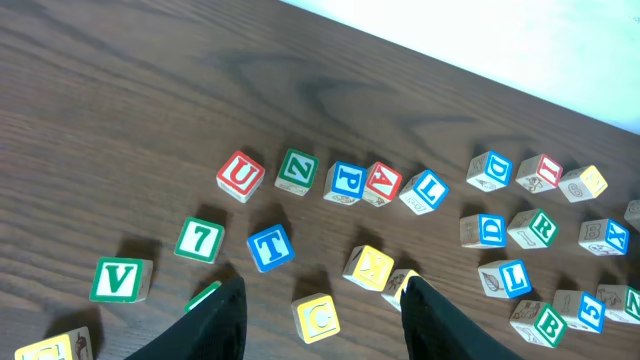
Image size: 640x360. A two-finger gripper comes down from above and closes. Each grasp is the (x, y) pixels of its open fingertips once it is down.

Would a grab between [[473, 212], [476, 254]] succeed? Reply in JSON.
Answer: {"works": true}

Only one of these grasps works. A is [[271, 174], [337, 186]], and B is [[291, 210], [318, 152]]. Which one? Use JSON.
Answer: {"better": "B", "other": "blocked"}

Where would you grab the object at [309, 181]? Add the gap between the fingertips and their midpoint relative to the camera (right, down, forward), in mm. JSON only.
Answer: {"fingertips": [[273, 208], [313, 145]], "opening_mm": 74, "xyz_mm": [-26, -4, 307]}

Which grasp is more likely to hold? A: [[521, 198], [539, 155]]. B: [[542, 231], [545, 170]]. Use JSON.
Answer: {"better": "A", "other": "blocked"}

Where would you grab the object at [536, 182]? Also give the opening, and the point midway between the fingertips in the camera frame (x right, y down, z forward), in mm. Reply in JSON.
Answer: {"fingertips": [[508, 158], [555, 192]], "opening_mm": 71, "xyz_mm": [247, -5, 380]}

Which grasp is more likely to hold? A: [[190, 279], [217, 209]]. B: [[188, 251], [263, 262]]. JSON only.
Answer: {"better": "A", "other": "finger_hits_object"}

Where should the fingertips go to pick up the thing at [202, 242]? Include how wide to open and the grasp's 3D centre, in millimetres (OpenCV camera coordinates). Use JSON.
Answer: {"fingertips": [[171, 233], [234, 251]], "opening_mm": 53, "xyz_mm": [-100, 52, 272]}

